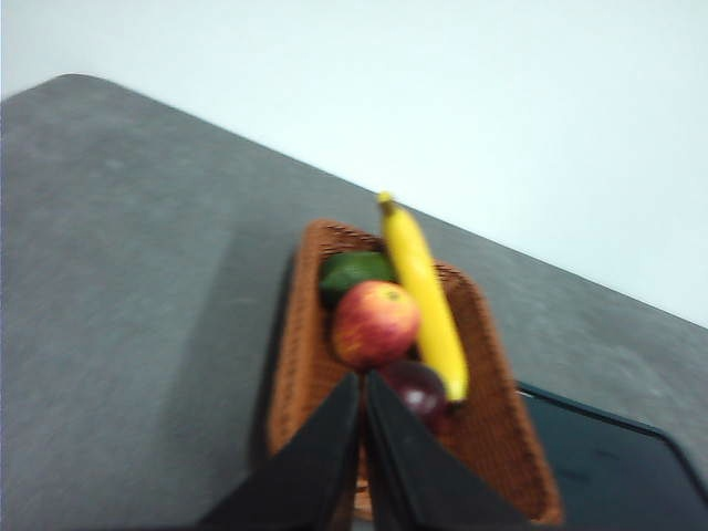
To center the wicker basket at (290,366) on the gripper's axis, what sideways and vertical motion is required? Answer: Go 46 millimeters left and 97 millimeters down.
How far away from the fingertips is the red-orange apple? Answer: Distance is 262 millimeters.
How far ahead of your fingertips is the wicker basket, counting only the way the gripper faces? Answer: About 166 millimeters.
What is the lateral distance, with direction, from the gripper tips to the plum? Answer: Estimate: 38 millimeters right.
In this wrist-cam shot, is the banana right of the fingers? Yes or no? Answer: Yes
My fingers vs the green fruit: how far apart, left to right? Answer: Looks like 8 millimeters left.
